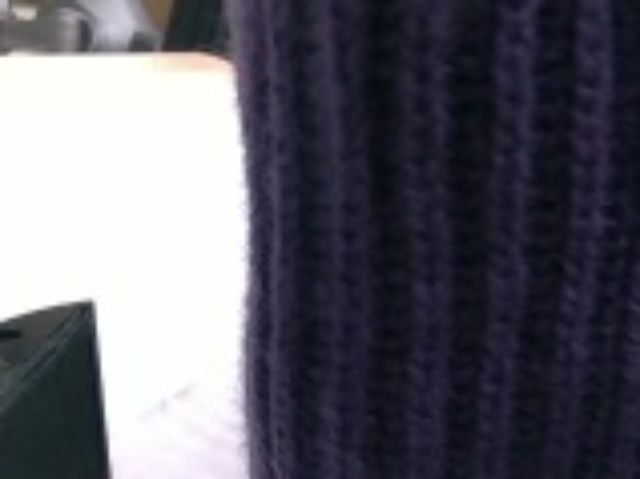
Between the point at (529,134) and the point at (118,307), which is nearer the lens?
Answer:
the point at (529,134)
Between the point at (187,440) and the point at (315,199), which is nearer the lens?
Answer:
the point at (315,199)
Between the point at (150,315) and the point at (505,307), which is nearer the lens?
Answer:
the point at (505,307)
